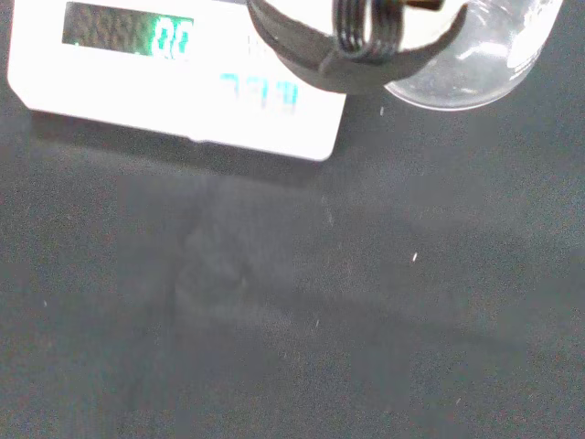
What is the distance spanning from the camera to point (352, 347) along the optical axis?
27.8 cm

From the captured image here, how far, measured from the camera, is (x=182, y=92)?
1.001 feet

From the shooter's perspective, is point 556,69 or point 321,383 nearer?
point 321,383

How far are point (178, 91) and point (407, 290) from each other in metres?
0.162

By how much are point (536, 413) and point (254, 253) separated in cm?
15.7

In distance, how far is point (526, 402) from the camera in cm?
26.6

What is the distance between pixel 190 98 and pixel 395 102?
11.8 centimetres

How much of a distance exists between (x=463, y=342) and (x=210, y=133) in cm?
17.3

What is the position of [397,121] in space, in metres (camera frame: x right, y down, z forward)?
(0.059, -0.058, 0.324)

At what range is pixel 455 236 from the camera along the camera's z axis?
0.295 meters

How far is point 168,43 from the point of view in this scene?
0.998 feet

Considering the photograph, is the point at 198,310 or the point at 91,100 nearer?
the point at 198,310

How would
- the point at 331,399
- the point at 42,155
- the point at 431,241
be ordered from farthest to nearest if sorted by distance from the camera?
the point at 42,155, the point at 431,241, the point at 331,399

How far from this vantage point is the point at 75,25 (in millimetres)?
312

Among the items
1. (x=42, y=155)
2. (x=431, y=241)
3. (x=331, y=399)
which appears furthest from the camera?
(x=42, y=155)

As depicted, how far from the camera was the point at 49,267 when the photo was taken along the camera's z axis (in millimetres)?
301

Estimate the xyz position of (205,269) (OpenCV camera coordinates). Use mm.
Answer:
(-48, 26, 296)

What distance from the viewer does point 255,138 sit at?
0.304 meters

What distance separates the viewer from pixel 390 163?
0.314 metres

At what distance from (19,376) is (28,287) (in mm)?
46

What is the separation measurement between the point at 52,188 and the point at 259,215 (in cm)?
11.9

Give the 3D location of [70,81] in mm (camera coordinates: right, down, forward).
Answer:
(-126, -78, 316)
